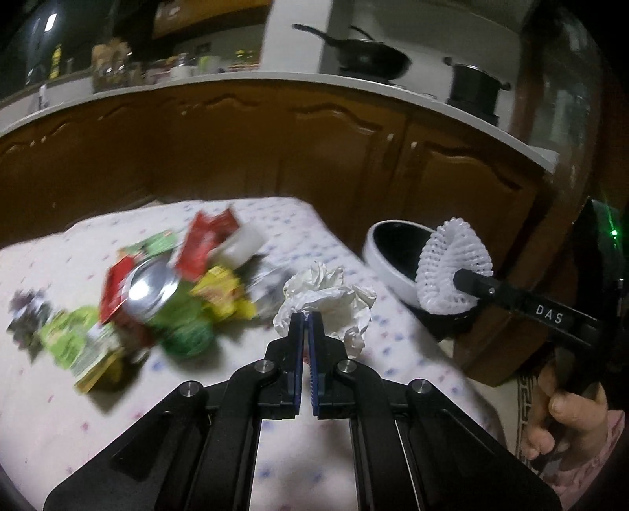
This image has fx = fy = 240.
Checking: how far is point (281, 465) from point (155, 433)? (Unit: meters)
0.144 m
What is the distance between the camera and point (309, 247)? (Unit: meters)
0.369 m
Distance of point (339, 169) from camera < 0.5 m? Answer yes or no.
no
